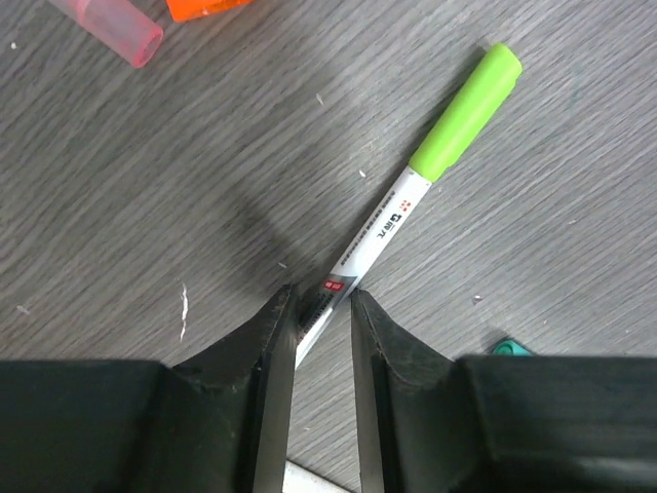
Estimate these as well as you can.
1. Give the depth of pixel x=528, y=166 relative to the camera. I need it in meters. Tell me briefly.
From where the picture was taken, pixel x=528, y=166 is about 0.138 meters away.
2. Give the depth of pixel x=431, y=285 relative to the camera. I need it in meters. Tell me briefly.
From where the picture was taken, pixel x=431, y=285 is about 0.155 meters away.
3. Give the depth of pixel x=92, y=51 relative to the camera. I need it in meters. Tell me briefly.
From where the picture was taken, pixel x=92, y=51 is about 0.110 meters away.
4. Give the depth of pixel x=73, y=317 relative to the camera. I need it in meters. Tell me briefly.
From where the picture was taken, pixel x=73, y=317 is about 0.147 meters away.
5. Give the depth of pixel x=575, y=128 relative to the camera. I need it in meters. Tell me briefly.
From where the picture was taken, pixel x=575, y=128 is about 0.133 meters away.
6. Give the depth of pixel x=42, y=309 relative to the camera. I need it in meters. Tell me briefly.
From where the picture was taken, pixel x=42, y=309 is about 0.144 meters away.
